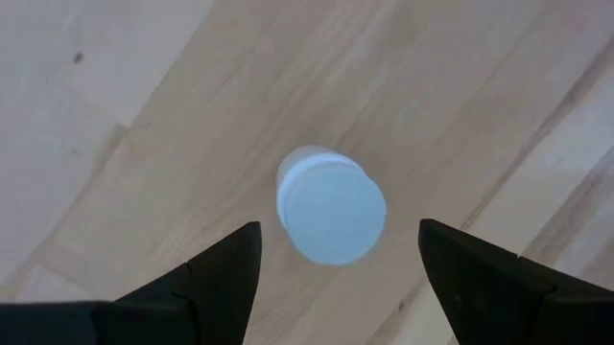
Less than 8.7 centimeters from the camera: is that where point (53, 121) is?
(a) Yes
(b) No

b

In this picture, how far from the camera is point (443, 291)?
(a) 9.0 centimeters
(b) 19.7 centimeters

a

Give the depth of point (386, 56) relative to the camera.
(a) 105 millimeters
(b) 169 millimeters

b

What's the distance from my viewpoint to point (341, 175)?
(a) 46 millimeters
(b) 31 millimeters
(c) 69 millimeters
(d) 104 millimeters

d

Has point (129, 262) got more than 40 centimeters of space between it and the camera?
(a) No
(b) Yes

a

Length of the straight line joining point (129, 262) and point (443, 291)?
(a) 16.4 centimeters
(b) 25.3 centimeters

a

